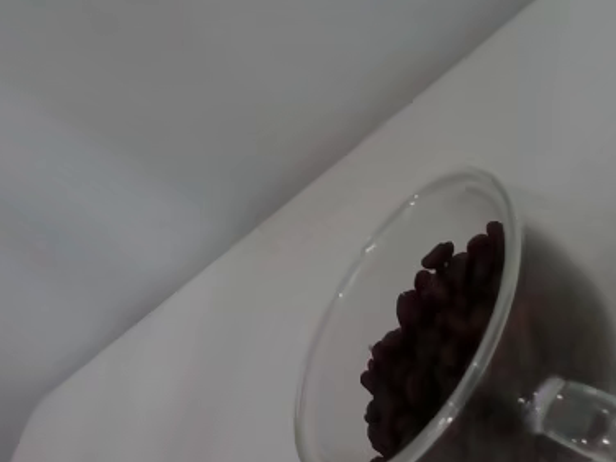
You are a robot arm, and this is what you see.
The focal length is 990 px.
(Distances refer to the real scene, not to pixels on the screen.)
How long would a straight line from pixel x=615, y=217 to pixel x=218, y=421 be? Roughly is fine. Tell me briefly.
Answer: Close to 27 cm.
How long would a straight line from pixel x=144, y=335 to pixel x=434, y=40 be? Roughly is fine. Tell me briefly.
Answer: Close to 33 cm.
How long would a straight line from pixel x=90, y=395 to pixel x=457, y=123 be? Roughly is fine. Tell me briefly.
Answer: Close to 42 cm.
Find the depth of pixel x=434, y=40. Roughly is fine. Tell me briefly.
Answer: Estimated at 49 cm.
